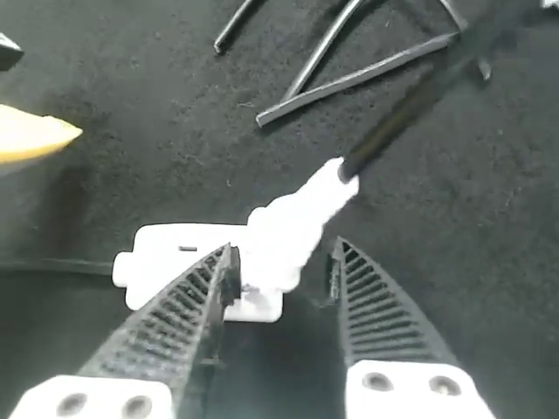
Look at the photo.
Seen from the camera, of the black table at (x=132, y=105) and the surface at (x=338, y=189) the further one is the black table at (x=132, y=105).
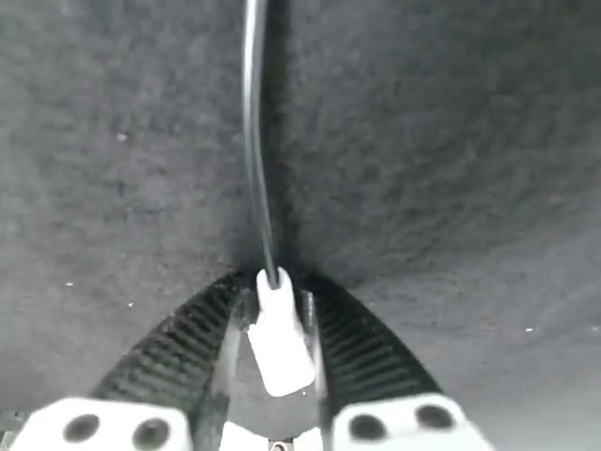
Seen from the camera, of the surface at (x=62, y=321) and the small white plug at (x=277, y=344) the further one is the surface at (x=62, y=321).
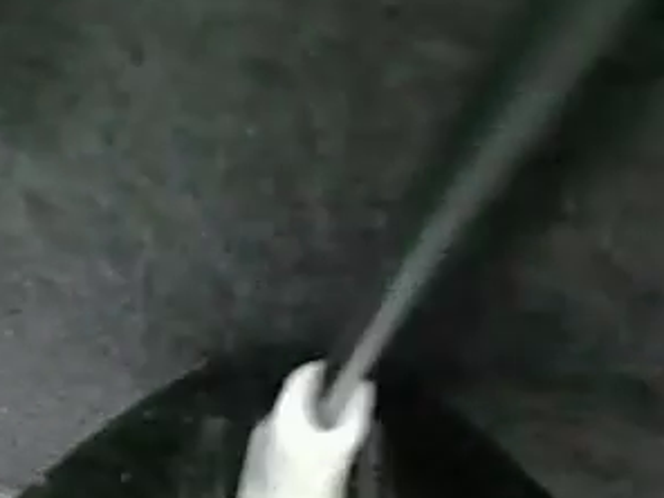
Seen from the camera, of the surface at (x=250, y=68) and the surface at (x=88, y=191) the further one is the surface at (x=88, y=191).
